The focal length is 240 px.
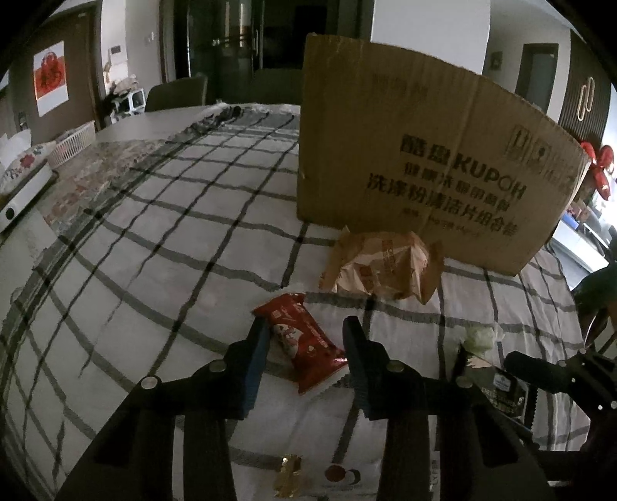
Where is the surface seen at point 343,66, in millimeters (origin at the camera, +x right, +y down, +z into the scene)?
(21, -108, 97)

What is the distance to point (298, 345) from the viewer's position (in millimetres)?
112

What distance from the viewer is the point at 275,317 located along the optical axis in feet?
0.40

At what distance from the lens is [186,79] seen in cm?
57.2

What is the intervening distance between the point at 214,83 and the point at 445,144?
1.86 m

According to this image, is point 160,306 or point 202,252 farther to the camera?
point 202,252

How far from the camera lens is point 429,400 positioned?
0.06 m

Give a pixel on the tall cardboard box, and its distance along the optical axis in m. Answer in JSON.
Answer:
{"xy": [417, 154], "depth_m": 0.126}

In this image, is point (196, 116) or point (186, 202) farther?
point (196, 116)

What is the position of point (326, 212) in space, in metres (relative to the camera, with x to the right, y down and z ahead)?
(0.016, -0.039, 0.184)

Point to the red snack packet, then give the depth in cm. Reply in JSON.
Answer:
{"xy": [305, 339], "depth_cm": 11.3}

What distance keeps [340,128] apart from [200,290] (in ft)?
0.46

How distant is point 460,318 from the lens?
0.470 ft

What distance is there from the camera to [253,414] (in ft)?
0.33

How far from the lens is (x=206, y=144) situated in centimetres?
32.7

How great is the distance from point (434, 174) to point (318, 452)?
0.17 meters

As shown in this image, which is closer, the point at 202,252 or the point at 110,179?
the point at 202,252

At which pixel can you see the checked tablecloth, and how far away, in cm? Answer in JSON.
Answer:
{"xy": [162, 216], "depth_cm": 20.1}

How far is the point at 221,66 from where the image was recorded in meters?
1.16

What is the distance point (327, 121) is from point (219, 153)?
0.23m
